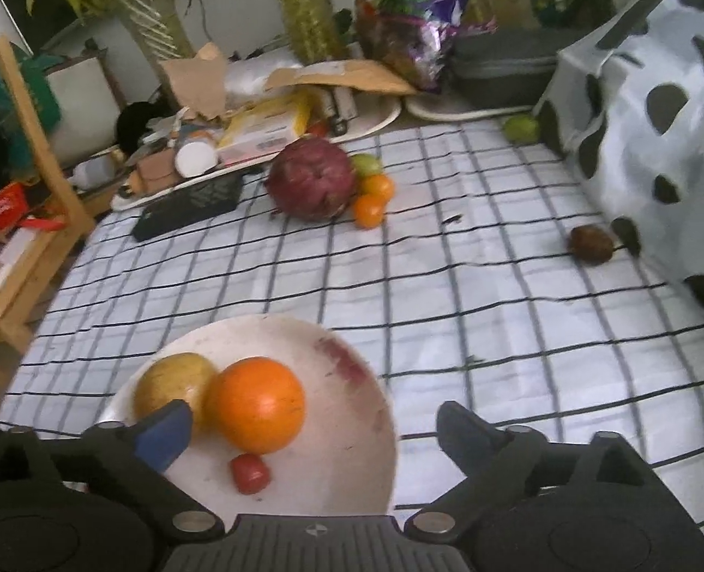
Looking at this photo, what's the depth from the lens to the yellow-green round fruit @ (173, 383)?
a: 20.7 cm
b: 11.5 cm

a

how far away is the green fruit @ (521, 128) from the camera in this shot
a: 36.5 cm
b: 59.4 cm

a

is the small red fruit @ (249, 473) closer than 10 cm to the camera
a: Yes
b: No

b

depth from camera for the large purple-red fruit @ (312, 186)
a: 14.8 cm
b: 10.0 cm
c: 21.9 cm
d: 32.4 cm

d

